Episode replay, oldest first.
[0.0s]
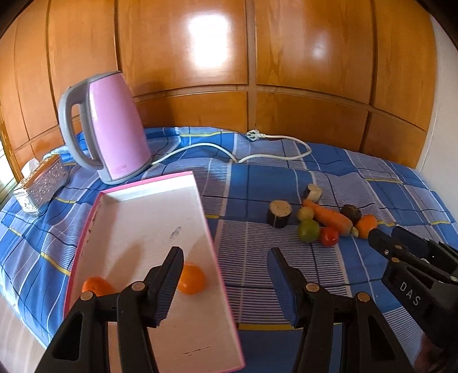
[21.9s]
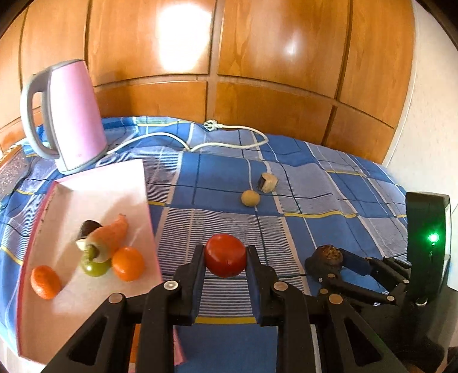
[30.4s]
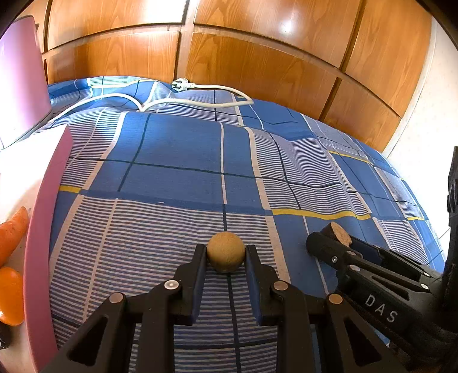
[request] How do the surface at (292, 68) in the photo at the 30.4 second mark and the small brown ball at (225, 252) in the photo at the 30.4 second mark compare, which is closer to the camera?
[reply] Of the two, the surface at (292, 68) in the photo at the 30.4 second mark and the small brown ball at (225, 252) in the photo at the 30.4 second mark, the one nearest the camera is the small brown ball at (225, 252) in the photo at the 30.4 second mark.
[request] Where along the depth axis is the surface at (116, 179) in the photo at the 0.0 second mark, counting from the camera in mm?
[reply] The depth of the surface at (116, 179) in the photo at the 0.0 second mark is 351 mm.
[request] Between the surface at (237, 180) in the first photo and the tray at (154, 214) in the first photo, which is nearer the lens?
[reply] The tray at (154, 214) in the first photo and the surface at (237, 180) in the first photo differ in depth, and the closer of them is the tray at (154, 214) in the first photo.
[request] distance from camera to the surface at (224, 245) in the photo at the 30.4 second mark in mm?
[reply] The camera sees the surface at (224, 245) in the photo at the 30.4 second mark at a depth of 107 mm.
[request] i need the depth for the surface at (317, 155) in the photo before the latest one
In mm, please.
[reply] The distance from the camera to the surface at (317, 155) in the photo before the latest one comes out to 474 mm.
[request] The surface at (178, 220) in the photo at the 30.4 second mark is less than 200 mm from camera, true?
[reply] yes
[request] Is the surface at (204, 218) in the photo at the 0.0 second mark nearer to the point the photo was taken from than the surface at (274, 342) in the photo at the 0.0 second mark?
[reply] no
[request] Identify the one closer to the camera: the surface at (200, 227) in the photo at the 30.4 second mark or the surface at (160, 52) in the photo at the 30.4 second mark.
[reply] From the camera's viewpoint, the closer of the surface at (200, 227) in the photo at the 30.4 second mark and the surface at (160, 52) in the photo at the 30.4 second mark is the surface at (200, 227) in the photo at the 30.4 second mark.
